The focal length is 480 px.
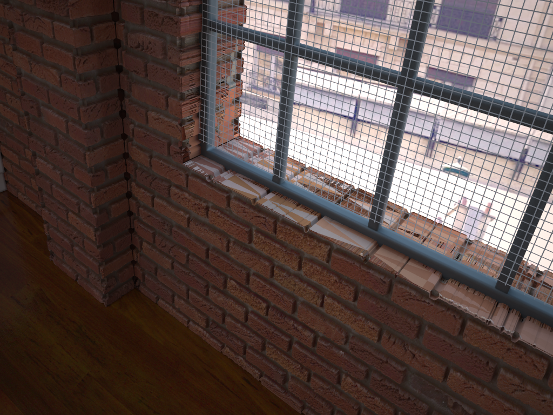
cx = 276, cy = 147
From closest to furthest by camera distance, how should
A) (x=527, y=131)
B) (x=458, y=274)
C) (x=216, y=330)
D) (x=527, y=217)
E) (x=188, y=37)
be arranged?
(x=527, y=217), (x=458, y=274), (x=188, y=37), (x=216, y=330), (x=527, y=131)

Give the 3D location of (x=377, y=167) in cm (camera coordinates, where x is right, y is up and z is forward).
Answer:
(107, -21, 506)

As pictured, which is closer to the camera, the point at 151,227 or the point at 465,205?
the point at 151,227

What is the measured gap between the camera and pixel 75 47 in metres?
1.33

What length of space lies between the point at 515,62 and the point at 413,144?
1199 mm

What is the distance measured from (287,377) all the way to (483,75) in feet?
11.6

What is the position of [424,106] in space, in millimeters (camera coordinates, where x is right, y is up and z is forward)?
(1421, 394, 4573)

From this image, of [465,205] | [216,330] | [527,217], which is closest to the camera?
[527,217]

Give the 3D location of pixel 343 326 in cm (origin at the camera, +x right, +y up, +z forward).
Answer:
(18, -47, 126)

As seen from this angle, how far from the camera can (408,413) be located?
1226mm

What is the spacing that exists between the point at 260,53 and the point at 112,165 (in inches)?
148

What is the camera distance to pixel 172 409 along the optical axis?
148 centimetres

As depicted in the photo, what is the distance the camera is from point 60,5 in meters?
1.32

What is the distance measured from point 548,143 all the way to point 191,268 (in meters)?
3.75

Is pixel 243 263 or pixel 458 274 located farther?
pixel 243 263

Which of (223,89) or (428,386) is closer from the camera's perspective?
(428,386)

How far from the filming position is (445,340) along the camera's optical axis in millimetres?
1062

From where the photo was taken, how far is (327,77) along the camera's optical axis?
4919 millimetres

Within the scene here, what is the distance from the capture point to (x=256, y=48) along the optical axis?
518 cm

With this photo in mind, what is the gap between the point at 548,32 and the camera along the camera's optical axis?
3.86 metres

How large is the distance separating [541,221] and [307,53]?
424 cm

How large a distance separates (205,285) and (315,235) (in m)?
0.57

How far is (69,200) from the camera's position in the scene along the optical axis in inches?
66.6
